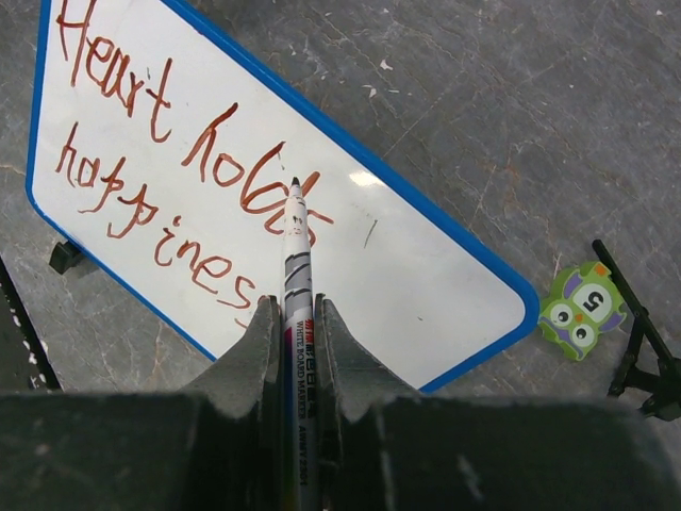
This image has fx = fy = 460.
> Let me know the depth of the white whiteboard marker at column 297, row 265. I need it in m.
It's 0.142 meters away.
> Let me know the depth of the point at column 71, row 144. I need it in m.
It's 0.278 meters away.
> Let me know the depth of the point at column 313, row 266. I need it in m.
It's 0.254 meters away.
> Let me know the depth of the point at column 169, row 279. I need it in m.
It's 0.310 meters away.
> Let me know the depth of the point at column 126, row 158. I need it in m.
It's 0.267 meters away.
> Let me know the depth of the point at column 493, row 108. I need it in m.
It's 0.387 meters away.
